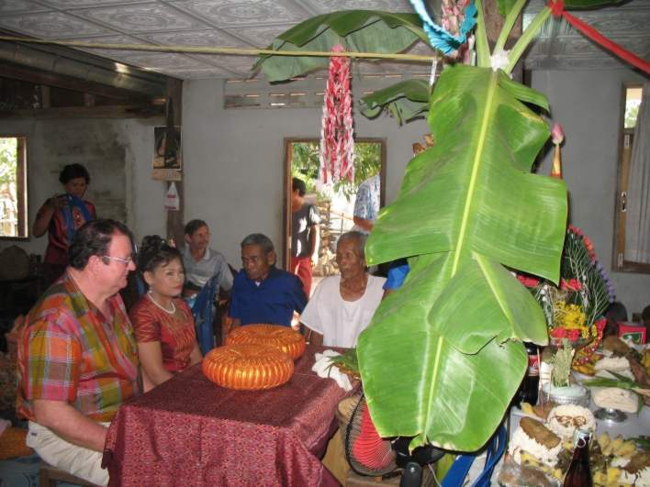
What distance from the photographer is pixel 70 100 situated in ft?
23.4

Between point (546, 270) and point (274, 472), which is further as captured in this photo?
point (274, 472)

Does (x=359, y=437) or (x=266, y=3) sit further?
(x=266, y=3)

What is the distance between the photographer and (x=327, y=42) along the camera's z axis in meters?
2.69

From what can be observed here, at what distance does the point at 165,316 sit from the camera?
9.77 feet

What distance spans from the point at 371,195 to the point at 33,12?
388 centimetres

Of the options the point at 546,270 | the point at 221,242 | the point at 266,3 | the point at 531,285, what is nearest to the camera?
the point at 546,270

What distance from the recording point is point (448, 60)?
1.52 metres

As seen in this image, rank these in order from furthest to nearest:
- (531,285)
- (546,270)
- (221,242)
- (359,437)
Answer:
(221,242)
(531,285)
(359,437)
(546,270)

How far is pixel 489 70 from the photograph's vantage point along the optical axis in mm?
1368

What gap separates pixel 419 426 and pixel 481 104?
77 centimetres

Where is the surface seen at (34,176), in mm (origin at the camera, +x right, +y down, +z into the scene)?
(-4146, -956, 7207)

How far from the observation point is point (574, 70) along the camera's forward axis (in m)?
5.24

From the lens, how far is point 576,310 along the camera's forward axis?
7.50ft

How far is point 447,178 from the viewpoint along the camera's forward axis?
3.83 ft

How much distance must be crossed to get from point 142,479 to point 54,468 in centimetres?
76

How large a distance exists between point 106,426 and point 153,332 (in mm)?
614

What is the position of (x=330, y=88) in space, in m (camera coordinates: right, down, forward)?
(0.03, -0.96, 3.13)

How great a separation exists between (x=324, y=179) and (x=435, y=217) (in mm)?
2056

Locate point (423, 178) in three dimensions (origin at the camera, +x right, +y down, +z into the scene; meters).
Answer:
(0.25, -0.17, 1.30)

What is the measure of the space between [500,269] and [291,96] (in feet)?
17.4

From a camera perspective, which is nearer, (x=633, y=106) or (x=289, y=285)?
(x=289, y=285)

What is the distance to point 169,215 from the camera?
654 centimetres
